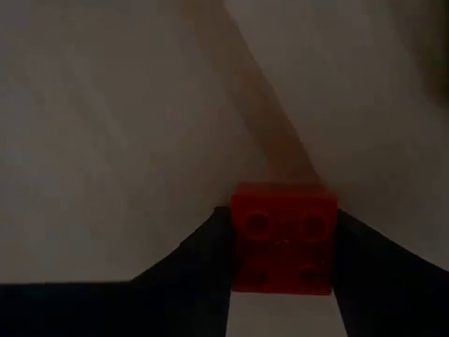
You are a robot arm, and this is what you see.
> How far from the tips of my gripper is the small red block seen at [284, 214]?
Around 1.0 inches.
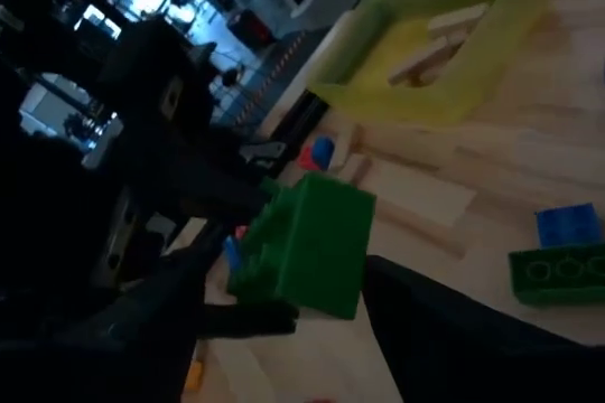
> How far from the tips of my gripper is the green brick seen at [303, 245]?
Around 1.0 inches.
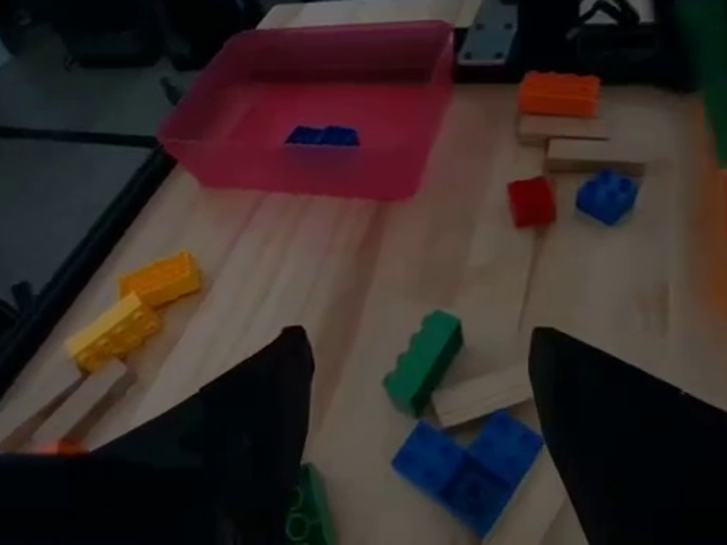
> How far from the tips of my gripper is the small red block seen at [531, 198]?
Around 12.2 inches.
